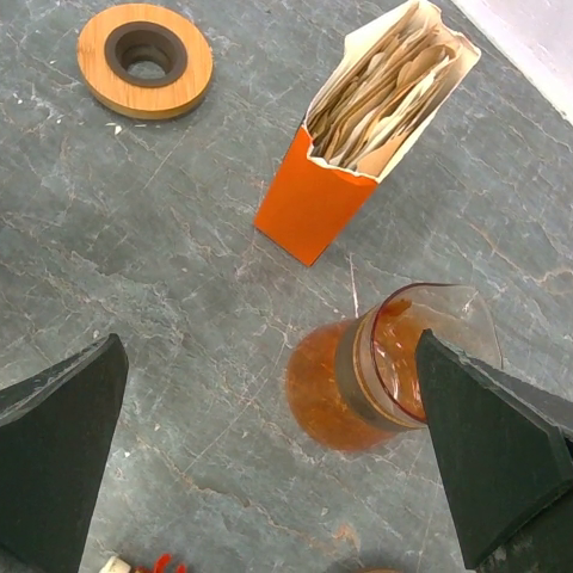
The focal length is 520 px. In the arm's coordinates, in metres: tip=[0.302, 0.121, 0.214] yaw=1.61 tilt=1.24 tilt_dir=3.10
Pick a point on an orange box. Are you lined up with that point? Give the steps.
Orange box: pixel (318, 191)
Going straight down, the gripper lands at: (194, 417)
Error right in the picture ≈ 0.054 m
Error up in the picture ≈ 0.120 m
Picture right, in the arm's axes = (cos(yaw), sin(yaw)) = (cos(1.61), sin(1.61)) = (-0.039, 0.999)
Picture up, in the arm's axes = (-sin(yaw), cos(yaw)) = (-0.999, -0.039)
Move = error right × picture right + error up × picture up = 0.054 × (-0.039, 0.999) + 0.120 × (-0.999, -0.039) = (-0.122, 0.049) m
Goal = tip + move = (0.302, 0.121) + (-0.122, 0.049) = (0.180, 0.170) m
Distance to move = √((-0.122)² + 0.049²) = 0.131 m
Lined up (within 0.02 m)? 0.131 ≥ 0.02, so no
